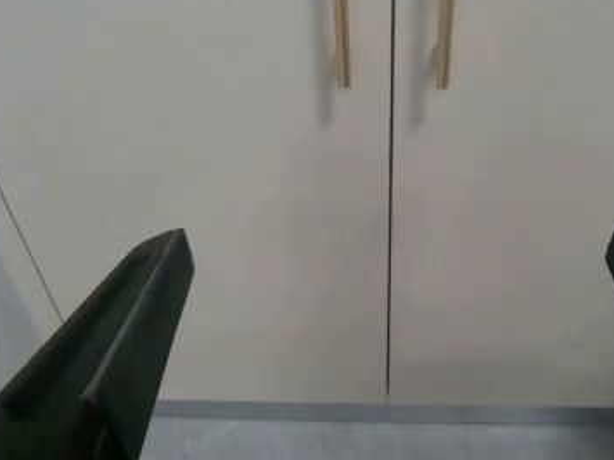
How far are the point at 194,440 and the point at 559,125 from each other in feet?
2.032

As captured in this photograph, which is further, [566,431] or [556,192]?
[566,431]

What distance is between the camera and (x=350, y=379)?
2.229ft

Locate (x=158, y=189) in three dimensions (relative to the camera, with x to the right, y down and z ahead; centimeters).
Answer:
(-13.4, -3.6, 53.4)

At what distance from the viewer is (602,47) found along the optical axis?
0.417m

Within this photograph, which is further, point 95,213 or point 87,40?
point 95,213

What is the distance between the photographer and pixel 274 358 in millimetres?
663

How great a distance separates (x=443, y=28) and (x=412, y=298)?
0.927ft

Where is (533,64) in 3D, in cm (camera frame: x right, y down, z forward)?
(17.4, -12.7, 43.2)

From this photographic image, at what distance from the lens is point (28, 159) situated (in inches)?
20.78

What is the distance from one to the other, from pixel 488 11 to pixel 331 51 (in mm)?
119

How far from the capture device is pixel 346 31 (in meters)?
0.410

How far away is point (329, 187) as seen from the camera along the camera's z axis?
0.516 meters

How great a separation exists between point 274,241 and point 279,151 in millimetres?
99

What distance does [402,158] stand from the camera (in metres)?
0.492

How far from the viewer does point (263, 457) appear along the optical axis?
0.760m

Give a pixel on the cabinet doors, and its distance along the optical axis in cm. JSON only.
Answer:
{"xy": [390, 177], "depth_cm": 50.7}
